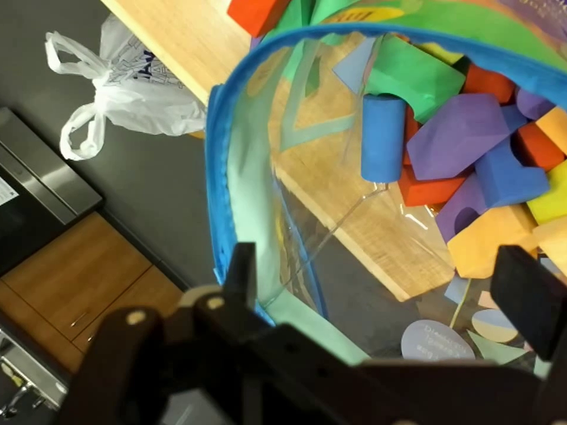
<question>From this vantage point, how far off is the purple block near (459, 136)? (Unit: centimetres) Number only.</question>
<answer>31.5</answer>
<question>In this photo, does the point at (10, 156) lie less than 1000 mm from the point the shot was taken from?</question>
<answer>No</answer>
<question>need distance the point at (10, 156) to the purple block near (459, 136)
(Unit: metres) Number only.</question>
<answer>2.642</answer>
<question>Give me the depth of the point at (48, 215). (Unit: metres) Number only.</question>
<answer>2.370</answer>
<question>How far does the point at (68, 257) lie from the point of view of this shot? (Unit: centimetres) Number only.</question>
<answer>243.5</answer>
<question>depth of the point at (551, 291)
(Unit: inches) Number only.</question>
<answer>4.8</answer>
